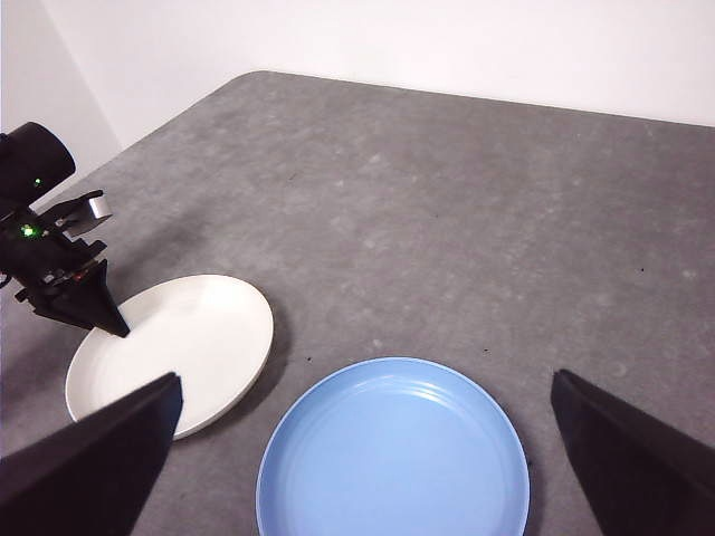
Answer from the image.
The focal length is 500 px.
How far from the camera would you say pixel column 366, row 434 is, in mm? In this image, the depth of pixel column 366, row 434 is roughly 411 mm.
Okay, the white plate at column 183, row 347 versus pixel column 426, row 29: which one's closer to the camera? For the white plate at column 183, row 347 versus pixel column 426, row 29, closer to the camera is the white plate at column 183, row 347.
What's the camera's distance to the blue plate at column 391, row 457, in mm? In camera coordinates, the blue plate at column 391, row 457 has a depth of 398 mm.
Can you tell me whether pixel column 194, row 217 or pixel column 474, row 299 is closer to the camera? From the camera's viewpoint, the closer of pixel column 194, row 217 and pixel column 474, row 299 is pixel column 474, row 299.
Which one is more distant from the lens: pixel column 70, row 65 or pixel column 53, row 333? Given pixel column 70, row 65 and pixel column 53, row 333, the farther one from the lens is pixel column 70, row 65.
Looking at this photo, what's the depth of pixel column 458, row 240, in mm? From the viewpoint of this photo, pixel column 458, row 240 is 571 mm away.
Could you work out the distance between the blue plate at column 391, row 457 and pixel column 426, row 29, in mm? A straight line from the blue plate at column 391, row 457 to pixel column 426, row 29 would be 642 mm long.
